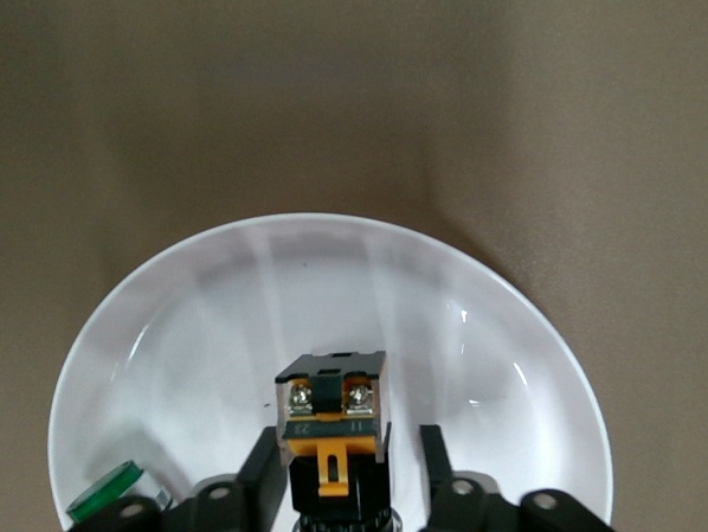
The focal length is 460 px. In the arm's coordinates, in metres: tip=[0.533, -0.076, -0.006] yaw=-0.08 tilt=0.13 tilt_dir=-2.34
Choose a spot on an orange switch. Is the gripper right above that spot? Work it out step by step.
Orange switch: pixel (334, 429)
Where the gripper would land: (351, 448)
Gap right in the picture ≈ 0.001 m
Gap up in the picture ≈ 0.029 m
Picture right, in the arm's axes = (cos(yaw), sin(yaw)) = (cos(-0.08), sin(-0.08)) = (0.997, -0.080)
Picture up, in the arm's axes = (-sin(yaw), cos(yaw)) = (0.080, 0.997)
Move = gap right * picture right + gap up * picture up = 0.001 * (0.997, -0.080) + 0.029 * (0.080, 0.997) = (0.003, 0.029) m
New position = tip + move = (0.533, -0.076) + (0.003, 0.029) = (0.536, -0.047) m
Length of the move = sqrt(0.003^2 + 0.029^2) = 0.029 m
Lined up (within 0.02 m)? 0.029 >= 0.02, so no
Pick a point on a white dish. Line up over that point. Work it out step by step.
White dish: pixel (497, 350)
Where the gripper would land: (351, 448)
Gap right in the picture ≈ 0.049 m
Gap up in the picture ≈ 0.040 m
Picture right, in the arm's axes = (cos(yaw), sin(yaw)) = (cos(-0.08), sin(-0.08)) = (0.997, -0.080)
Picture up, in the arm's axes = (-sin(yaw), cos(yaw)) = (0.080, 0.997)
Move = gap right * picture right + gap up * picture up = 0.049 * (0.997, -0.080) + 0.040 * (0.080, 0.997) = (0.052, 0.036) m
New position = tip + move = (0.533, -0.076) + (0.052, 0.036) = (0.585, -0.040) m
Length of the move = sqrt(0.052^2 + 0.036^2) = 0.063 m
Lined up before the move (within 0.02 m)? 0.063 >= 0.02, so no
